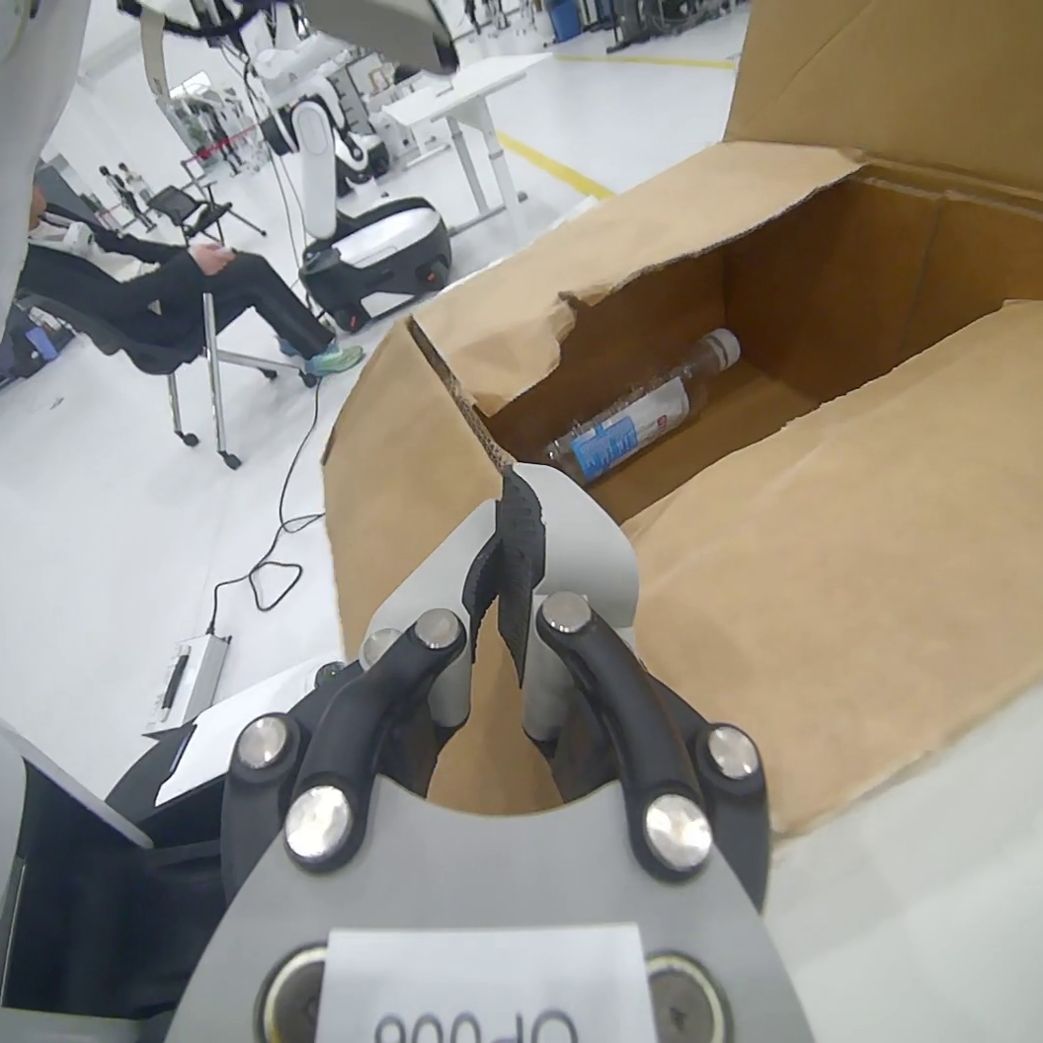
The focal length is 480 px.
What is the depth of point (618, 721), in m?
0.07
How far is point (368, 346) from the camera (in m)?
2.07
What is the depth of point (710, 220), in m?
0.22
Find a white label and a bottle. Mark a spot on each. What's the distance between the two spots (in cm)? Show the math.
White label: at (560, 983), depth ≈ 4.7 cm
Bottle: at (595, 446), depth ≈ 34.2 cm
Gap in the image plane ≈ 10.8 cm
Depth gap = 34.2 - 4.7 = 29.5 cm
Straight-line distance = √(gap in the image plane² + depth gap²) = √(10.8² + 29.5²) = 31.4 cm
